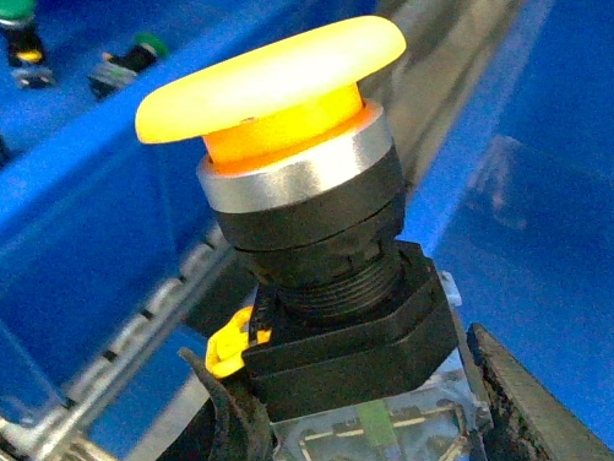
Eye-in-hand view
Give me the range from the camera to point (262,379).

about 0.076m

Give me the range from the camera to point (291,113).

about 0.067m

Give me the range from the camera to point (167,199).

about 0.308m

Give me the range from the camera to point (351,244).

about 0.071m

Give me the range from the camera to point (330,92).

about 0.067m

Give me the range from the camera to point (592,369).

about 0.344m

